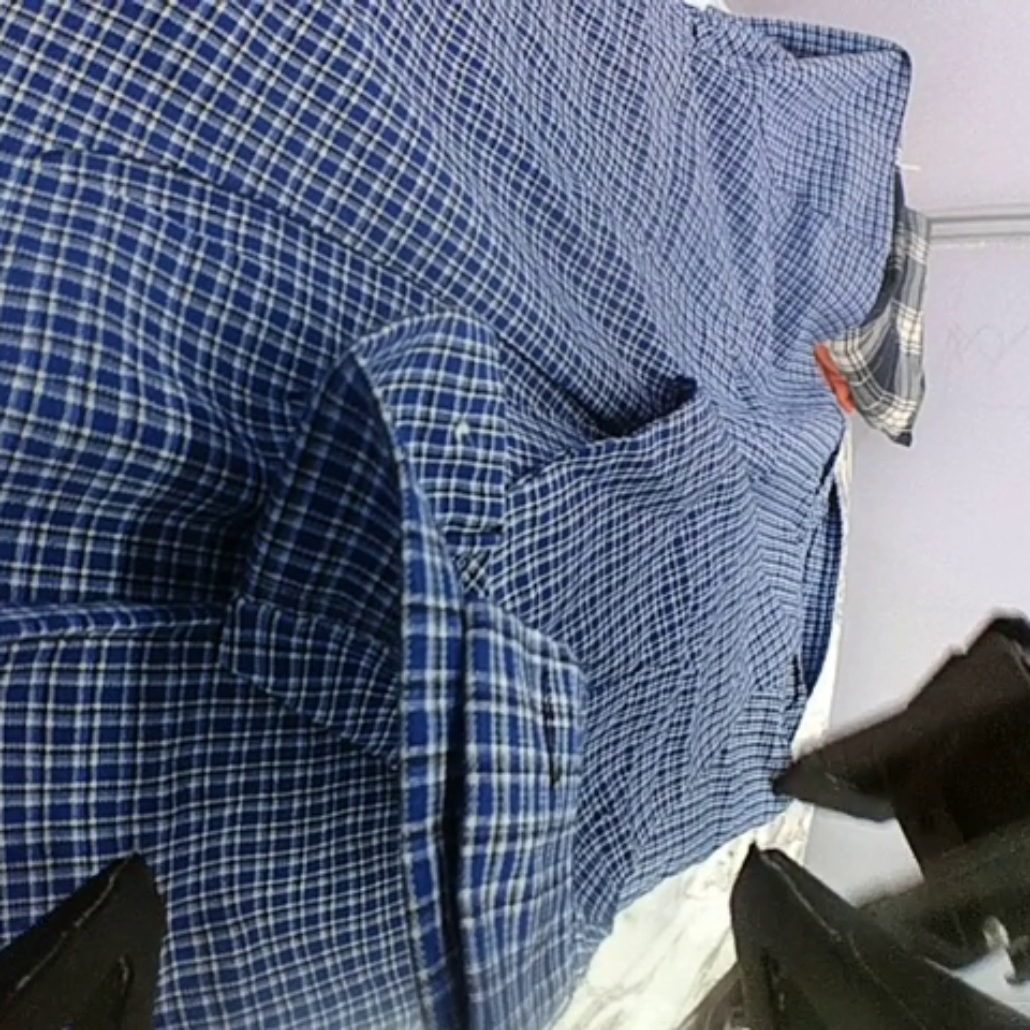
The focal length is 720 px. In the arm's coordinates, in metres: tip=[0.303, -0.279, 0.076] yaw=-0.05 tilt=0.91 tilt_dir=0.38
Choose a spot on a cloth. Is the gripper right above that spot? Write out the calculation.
Cloth: pixel (310, 455)
Spot straight below the gripper: (447, 906)
Error right in the image ~ 0.009 m, after correcting for the viewing angle (in raw pixels, the point is left of the landing spot)
Error up in the image ~ 0.064 m
Image right, in the arm's axes = (cos(yaw), sin(yaw)) = (cos(-0.05), sin(-0.05)) = (0.999, -0.050)
Image up, in the arm's axes = (-sin(yaw), cos(yaw)) = (0.050, 0.999)
Move = error right * image right + error up * image up = 0.009 * (0.999, -0.050) + 0.064 * (0.050, 0.999) = (0.012, 0.063) m
New position = tip + move = (0.303, -0.279) + (0.012, 0.063) = (0.315, -0.216) m
Length of the move = sqrt(0.012**2 + 0.063**2) = 0.064 m
Lined up (within 0.02 m)? 0.064 >= 0.02, so no
